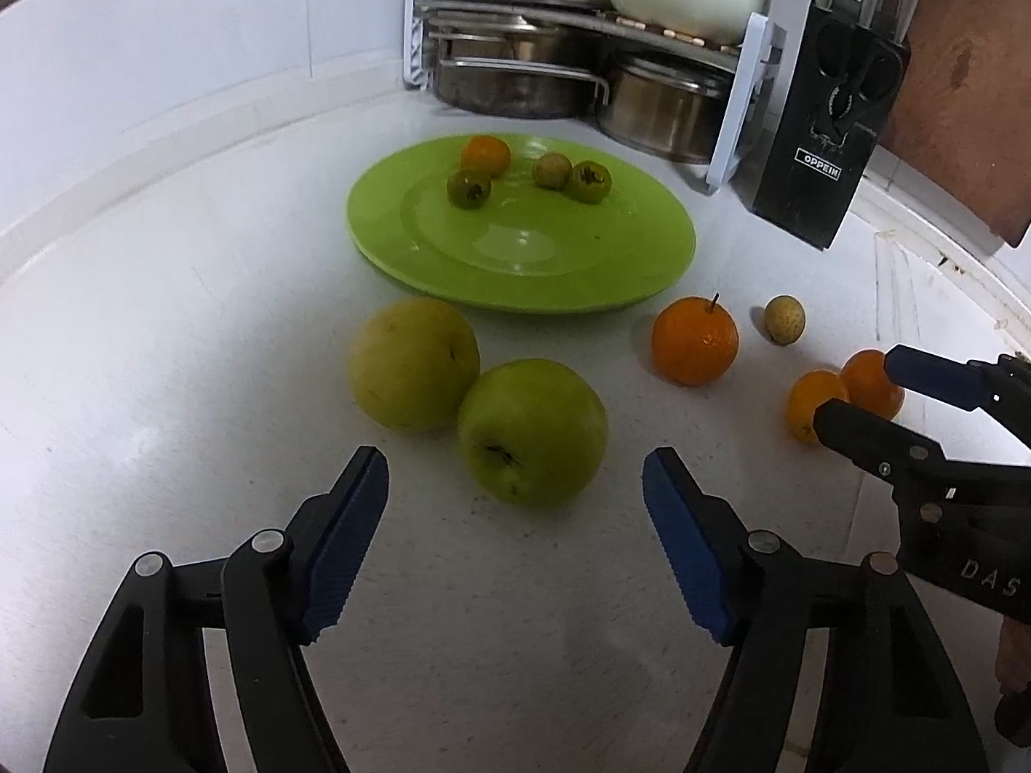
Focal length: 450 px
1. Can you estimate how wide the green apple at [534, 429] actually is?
The span of the green apple at [534, 429] from edge to edge is 47 millimeters.
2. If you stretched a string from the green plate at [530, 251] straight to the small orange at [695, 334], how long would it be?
The real-world distance between the green plate at [530, 251] and the small orange at [695, 334] is approximately 112 millimeters.
